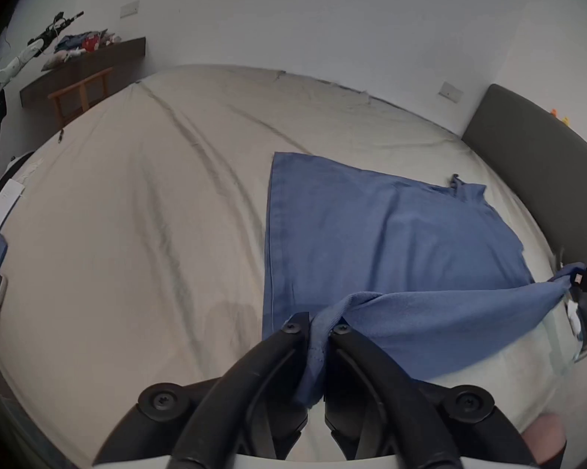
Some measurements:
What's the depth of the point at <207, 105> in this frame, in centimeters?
51.6
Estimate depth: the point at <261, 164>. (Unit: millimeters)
372
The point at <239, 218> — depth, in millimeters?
286
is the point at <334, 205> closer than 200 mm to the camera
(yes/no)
No.
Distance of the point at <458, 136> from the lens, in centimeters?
103.8
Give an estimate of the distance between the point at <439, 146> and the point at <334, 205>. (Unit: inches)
29.8
